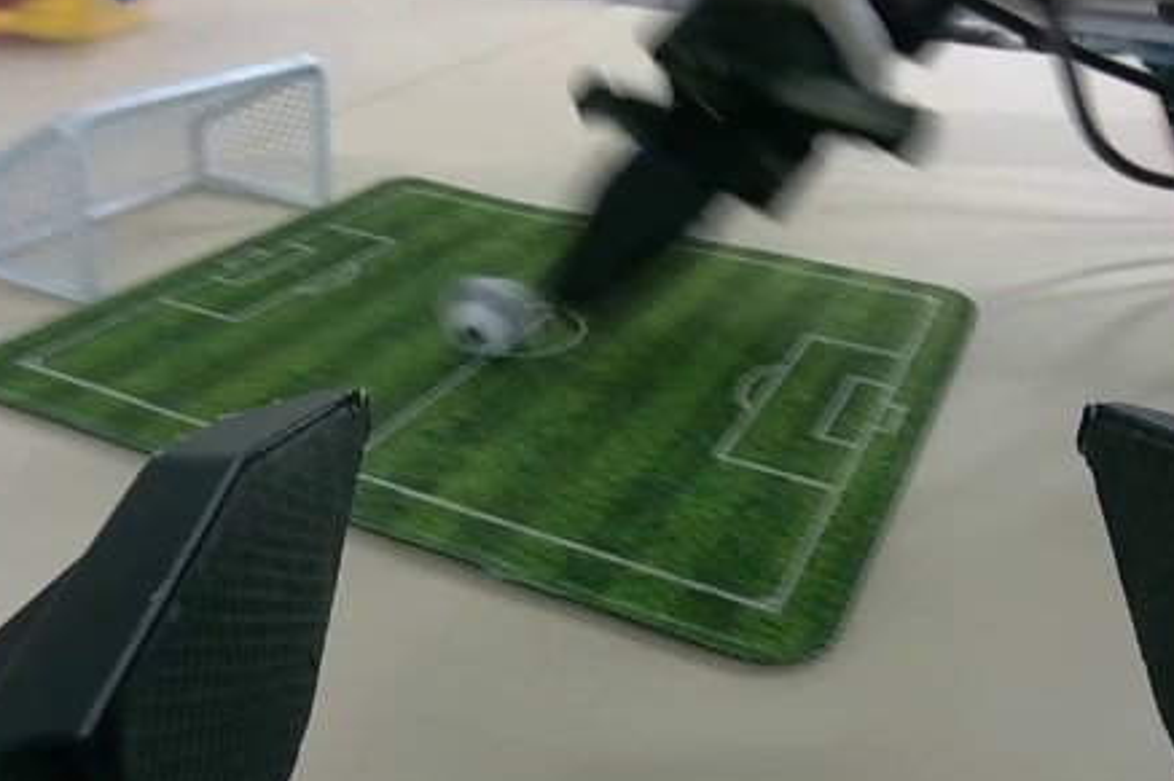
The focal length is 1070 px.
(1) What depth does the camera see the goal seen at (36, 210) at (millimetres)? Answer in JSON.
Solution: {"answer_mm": 329}
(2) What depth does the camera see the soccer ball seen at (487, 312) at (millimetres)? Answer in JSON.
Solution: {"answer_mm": 295}
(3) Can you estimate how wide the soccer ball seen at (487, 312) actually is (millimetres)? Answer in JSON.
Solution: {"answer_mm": 24}
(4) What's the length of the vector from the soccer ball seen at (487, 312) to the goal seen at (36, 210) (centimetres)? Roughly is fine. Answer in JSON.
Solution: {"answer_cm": 16}
